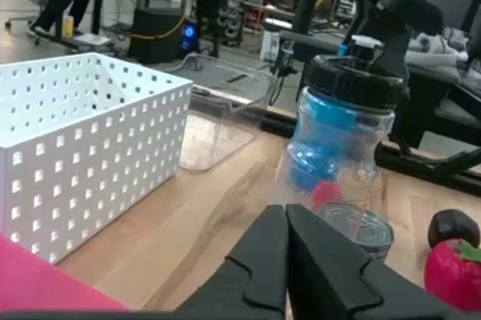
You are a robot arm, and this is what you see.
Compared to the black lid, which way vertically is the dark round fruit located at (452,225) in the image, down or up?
down
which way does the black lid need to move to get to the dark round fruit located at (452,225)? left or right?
right
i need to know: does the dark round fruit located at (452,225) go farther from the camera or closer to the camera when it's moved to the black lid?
closer
